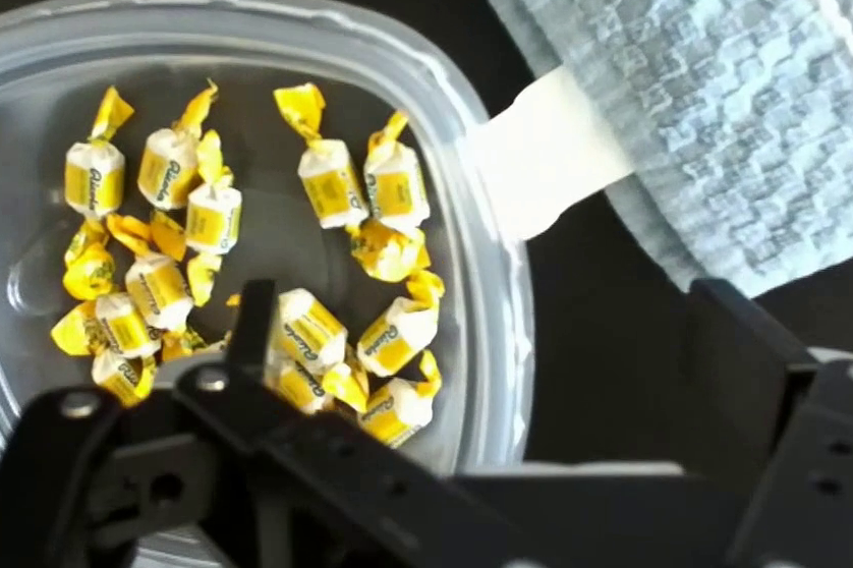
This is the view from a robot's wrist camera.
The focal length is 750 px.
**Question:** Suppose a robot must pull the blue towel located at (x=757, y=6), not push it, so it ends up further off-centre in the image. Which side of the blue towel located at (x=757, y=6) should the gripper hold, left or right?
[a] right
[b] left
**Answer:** [a]

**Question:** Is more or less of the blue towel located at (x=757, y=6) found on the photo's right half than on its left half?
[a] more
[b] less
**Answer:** [a]

